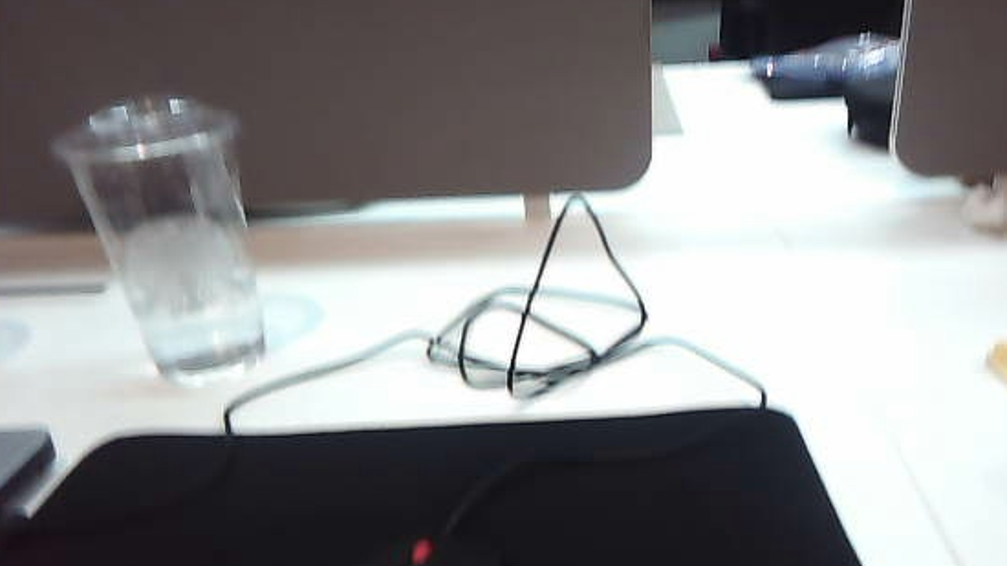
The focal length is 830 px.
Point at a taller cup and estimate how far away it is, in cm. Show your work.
Position in the image: (169, 250)
Opposite edges: (128, 99), (250, 363)
Size in pixels = √((250 − 128)² + (363 − 99)²) = 291 px
Physical size ≈ 16.6 cm
Depth = focal length × physical size / size in pixels = 830 × 16.6 / 291 = 47.3 cm
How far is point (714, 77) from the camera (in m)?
1.254
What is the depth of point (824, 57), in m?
1.142
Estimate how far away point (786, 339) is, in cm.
50.1
